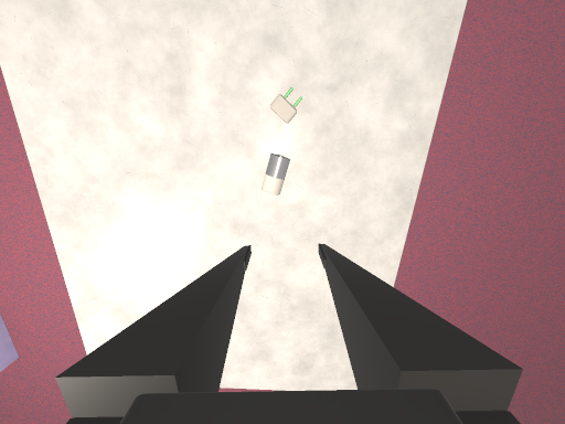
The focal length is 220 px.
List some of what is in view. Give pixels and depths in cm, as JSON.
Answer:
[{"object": "charger", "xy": [285, 107], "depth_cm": 32.4}, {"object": "battery", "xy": [275, 175], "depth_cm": 34.1}]

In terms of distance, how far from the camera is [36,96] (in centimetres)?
33.7

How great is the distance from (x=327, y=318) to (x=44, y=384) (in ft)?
7.522

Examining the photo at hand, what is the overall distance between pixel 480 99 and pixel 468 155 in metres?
0.238

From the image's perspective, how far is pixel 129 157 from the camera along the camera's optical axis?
0.365 metres

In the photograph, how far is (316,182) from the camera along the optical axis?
378 mm

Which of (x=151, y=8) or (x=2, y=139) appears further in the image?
(x=2, y=139)

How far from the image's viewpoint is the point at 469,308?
4.310ft

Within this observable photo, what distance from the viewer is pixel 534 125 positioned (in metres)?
0.992

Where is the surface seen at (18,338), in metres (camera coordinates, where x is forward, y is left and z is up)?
(1.396, 1.706, -0.816)

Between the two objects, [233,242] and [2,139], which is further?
[2,139]

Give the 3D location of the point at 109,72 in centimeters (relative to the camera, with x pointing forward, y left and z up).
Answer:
(32.7, 26.1, 21.1)

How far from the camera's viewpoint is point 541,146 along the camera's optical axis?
1021mm

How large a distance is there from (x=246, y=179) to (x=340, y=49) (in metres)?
0.241

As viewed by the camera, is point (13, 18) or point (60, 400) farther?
point (60, 400)

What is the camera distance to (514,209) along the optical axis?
3.666 ft

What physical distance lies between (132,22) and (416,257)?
141.6 cm

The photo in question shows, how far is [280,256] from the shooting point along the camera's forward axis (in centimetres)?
42.3
